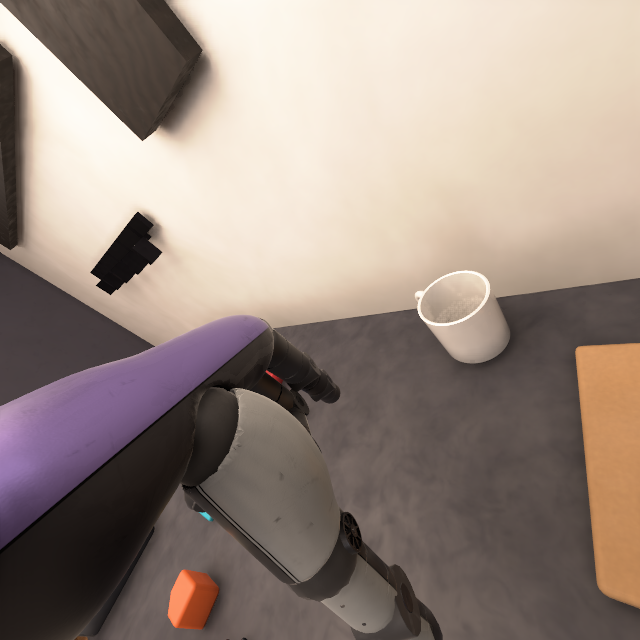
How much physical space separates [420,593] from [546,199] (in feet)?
2.009

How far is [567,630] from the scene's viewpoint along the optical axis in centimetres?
23.4

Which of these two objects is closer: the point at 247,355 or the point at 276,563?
the point at 276,563

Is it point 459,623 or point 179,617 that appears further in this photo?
point 179,617

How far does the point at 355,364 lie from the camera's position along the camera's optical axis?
22.03 inches

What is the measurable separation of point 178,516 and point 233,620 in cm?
26.9

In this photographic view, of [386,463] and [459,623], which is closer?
[459,623]

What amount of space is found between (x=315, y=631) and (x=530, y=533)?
10.17 inches

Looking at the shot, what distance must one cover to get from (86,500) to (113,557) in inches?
0.71

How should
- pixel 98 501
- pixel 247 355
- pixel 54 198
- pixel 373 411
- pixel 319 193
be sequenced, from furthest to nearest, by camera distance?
pixel 54 198
pixel 319 193
pixel 373 411
pixel 247 355
pixel 98 501

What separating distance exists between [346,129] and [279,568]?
24.95 inches

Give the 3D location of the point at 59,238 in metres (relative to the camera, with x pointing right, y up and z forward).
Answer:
(-1.300, 0.407, 1.511)

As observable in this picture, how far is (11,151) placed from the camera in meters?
0.993

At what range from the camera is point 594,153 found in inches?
17.90

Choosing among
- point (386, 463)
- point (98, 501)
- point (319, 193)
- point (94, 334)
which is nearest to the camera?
point (98, 501)

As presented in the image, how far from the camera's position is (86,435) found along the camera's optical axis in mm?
79

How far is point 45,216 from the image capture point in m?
1.362

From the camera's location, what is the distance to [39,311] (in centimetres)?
223.5

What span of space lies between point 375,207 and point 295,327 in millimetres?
345

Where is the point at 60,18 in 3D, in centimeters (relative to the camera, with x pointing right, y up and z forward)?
(-45.3, 52.7, 52.9)

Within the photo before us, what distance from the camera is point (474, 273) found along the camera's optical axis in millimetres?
384

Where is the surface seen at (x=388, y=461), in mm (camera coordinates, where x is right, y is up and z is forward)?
(92, -190, 407)

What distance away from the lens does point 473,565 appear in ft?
0.953
